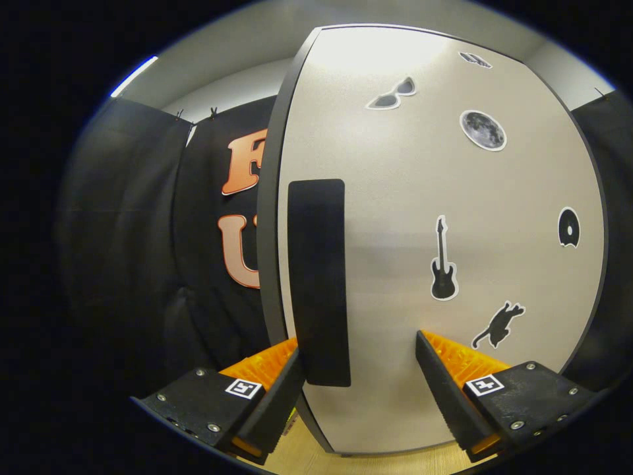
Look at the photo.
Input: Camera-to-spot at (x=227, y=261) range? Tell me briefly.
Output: About 0.777 m.
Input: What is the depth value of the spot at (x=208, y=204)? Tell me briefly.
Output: Approximately 0.813 m.
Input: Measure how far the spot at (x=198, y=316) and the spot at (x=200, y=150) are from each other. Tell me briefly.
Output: Best guess: 0.858 m.
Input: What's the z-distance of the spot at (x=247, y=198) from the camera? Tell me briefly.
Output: That's 0.765 m.
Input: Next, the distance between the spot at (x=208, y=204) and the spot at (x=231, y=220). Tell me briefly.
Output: I'd say 0.159 m.
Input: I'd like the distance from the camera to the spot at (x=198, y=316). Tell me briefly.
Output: The camera is 0.792 m from the spot at (x=198, y=316).
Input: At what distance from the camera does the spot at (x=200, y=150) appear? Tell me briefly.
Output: Depth: 0.859 m.
